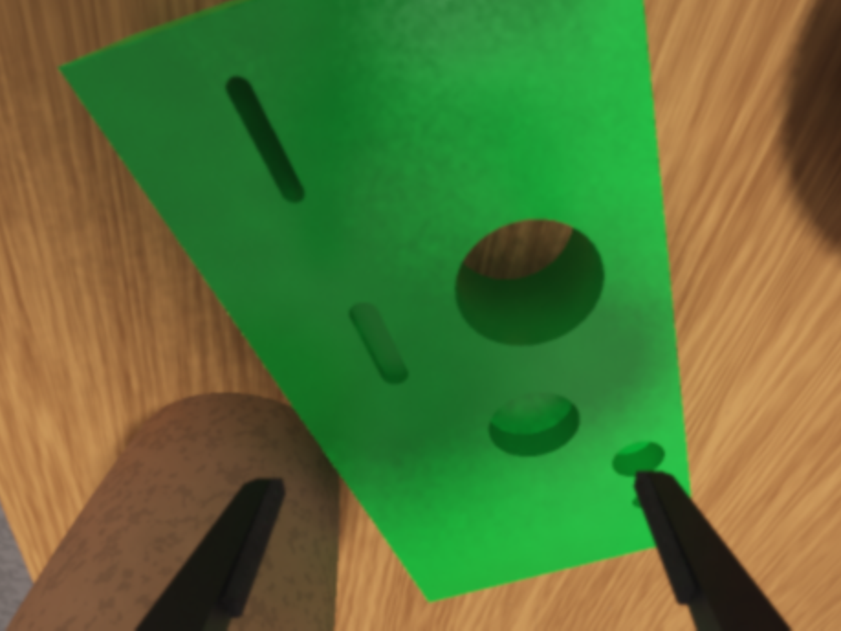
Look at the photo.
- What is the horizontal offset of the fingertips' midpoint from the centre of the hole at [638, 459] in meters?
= 0.082
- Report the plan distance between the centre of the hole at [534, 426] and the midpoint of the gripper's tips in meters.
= 0.043
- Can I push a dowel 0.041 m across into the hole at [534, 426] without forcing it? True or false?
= False.
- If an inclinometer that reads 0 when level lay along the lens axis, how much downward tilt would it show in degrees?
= 54
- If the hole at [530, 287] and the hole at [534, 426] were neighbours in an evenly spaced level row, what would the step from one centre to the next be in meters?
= 0.051
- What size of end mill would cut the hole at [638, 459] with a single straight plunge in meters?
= 0.018
